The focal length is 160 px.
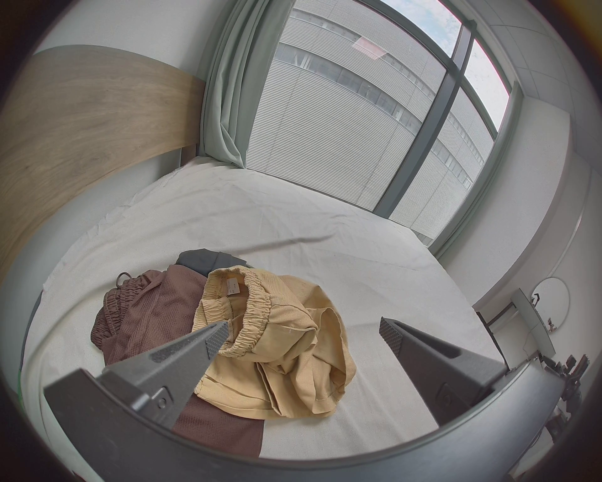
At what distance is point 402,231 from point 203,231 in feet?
4.87

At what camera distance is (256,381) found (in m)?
0.19

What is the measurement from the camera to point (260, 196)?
0.74 metres

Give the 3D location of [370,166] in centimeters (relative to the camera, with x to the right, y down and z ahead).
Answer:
(58.3, -61.9, 121.3)

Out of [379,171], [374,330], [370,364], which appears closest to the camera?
[370,364]

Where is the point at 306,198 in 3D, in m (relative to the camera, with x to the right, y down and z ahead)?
(0.034, -0.255, 0.955)

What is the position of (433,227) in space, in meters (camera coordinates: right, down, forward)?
(1.582, -0.166, 1.589)

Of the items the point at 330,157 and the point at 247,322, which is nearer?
the point at 247,322

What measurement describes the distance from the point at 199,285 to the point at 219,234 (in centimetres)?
21.4

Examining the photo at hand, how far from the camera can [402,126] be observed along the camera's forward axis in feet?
3.35

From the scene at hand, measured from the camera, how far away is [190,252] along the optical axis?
30.3 cm

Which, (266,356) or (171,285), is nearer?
(266,356)

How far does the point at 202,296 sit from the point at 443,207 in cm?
218.6

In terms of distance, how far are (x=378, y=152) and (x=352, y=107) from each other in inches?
16.63

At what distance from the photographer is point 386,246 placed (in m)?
0.86

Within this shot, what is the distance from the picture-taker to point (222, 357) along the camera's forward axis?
0.18m

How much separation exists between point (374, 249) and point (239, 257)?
63.3 cm

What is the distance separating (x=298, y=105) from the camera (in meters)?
0.87

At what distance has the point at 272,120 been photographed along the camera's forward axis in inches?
35.48

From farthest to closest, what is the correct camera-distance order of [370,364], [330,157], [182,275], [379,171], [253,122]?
[379,171]
[330,157]
[253,122]
[370,364]
[182,275]

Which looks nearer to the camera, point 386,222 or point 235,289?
point 235,289

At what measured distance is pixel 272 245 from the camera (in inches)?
19.50

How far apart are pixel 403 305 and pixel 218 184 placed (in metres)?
0.92
